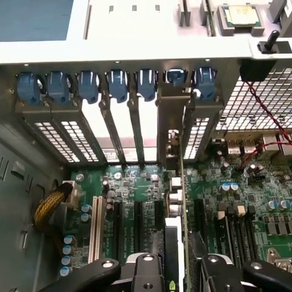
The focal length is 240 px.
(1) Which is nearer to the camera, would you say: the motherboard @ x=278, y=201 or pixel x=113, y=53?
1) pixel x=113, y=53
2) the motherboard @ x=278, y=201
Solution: 1)
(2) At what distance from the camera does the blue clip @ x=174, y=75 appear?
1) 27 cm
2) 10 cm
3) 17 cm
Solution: 3)
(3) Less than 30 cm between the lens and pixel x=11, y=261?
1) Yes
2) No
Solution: 1)
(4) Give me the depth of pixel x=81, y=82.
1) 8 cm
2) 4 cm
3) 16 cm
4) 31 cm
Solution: 3)
